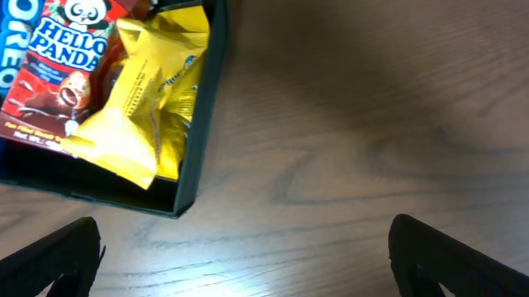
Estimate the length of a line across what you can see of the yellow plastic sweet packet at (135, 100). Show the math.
Actual span: about 12.9 cm
Opposite edges: (104, 167), (178, 9)
Span in pixels = sqrt((178 - 104)^2 + (167 - 9)^2) = 174 px
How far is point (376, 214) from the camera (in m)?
0.289
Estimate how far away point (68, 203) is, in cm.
28.7
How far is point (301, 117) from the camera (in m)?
0.299
